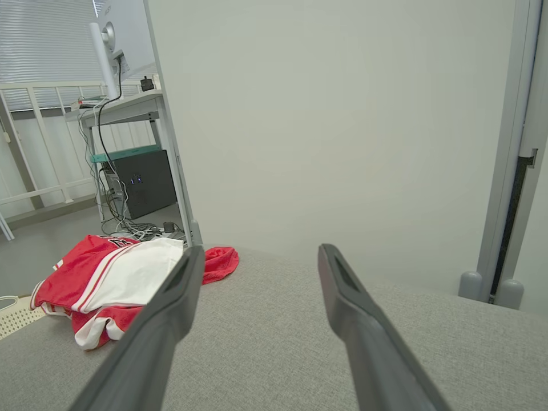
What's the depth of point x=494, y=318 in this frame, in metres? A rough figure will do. I'd say 0.32 metres.
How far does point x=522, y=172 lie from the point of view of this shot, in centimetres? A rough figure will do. Approximately 54 centimetres.
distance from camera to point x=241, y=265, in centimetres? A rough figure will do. Somewhere near 48 centimetres.
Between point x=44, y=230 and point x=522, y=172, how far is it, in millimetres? That's roughly 3119 millimetres.
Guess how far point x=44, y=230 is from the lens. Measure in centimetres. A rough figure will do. The depth is 236 centimetres.
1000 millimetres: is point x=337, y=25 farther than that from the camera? No.
